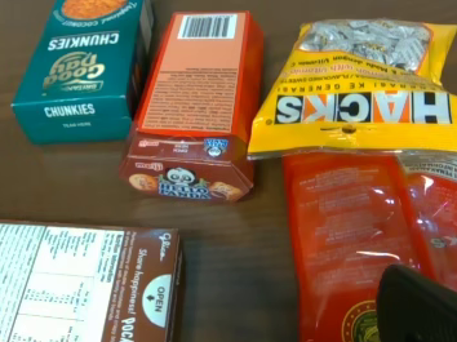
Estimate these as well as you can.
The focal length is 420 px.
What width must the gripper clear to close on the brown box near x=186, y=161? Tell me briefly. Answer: Probably around 7.0cm.
